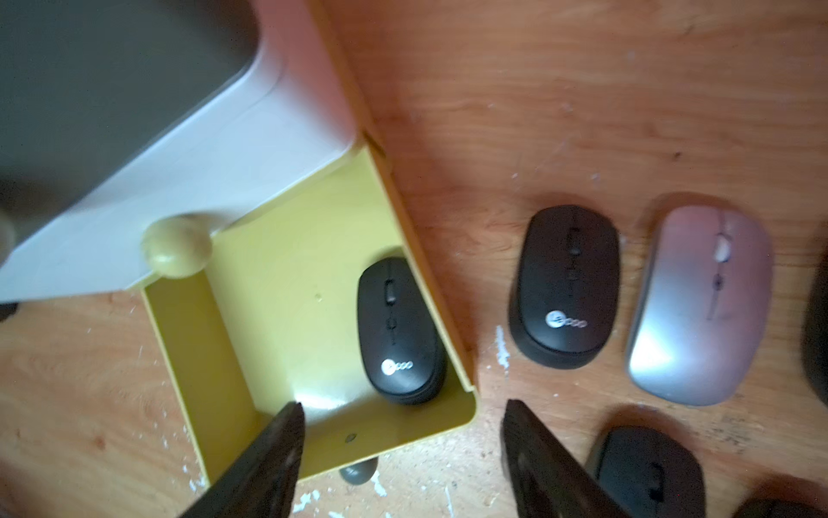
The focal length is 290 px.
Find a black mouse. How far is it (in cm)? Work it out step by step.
Pixel: (565, 287)
Edges: (548, 366), (586, 208)
Span in pixels = sqrt((586 - 548)^2 + (366 - 208)^2) = 163 px
True span: about 9.7 cm
Distance from the camera = focal length * true span / span in pixels = 290 * 9.7 / 163 = 17.3 cm
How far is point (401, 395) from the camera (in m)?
0.193
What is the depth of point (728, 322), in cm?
15.9
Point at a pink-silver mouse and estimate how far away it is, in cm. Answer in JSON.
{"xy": [701, 305], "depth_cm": 16.2}
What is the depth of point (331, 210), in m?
0.241
